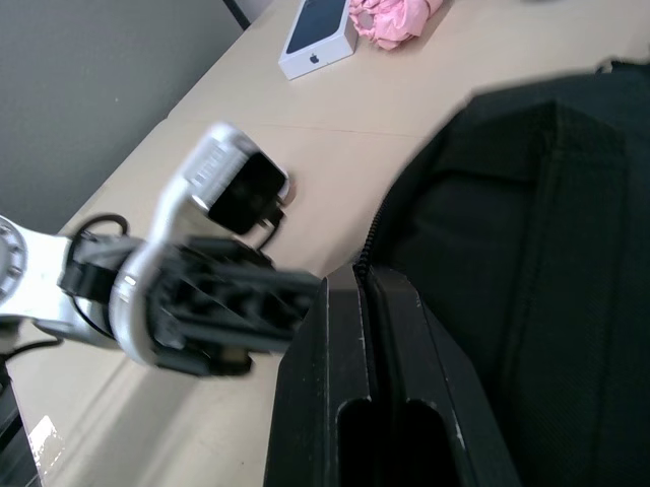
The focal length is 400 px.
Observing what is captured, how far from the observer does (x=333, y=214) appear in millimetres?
321

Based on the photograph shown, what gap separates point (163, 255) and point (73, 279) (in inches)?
2.48

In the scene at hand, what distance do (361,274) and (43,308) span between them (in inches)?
7.76

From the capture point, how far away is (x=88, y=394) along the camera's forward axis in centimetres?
34.9

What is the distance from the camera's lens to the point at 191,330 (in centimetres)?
14.8

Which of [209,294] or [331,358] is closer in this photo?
[331,358]

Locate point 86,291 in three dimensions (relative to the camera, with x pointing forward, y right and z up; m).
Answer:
(0.184, -0.111, -0.023)

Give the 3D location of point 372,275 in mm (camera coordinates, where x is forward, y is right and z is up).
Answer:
(86, 10, -7)

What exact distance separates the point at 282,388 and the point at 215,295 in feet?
0.311

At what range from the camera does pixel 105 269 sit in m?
0.201

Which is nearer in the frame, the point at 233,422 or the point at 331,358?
the point at 331,358

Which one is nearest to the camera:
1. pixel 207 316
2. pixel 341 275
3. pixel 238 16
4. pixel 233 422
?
pixel 341 275

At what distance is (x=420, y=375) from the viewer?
2.39 inches

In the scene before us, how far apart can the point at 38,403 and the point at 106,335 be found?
26.7cm

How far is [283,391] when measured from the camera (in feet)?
0.204

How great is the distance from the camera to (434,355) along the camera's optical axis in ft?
0.209

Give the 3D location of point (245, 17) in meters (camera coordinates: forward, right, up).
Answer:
(0.851, -0.172, 0.482)

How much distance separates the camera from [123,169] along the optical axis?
0.641 meters

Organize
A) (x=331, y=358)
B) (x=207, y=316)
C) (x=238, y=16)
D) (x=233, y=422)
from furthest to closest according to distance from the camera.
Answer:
1. (x=238, y=16)
2. (x=233, y=422)
3. (x=207, y=316)
4. (x=331, y=358)

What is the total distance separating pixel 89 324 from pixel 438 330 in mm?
189

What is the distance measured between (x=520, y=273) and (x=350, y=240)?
196 mm

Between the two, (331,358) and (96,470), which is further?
(96,470)

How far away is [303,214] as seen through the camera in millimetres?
340
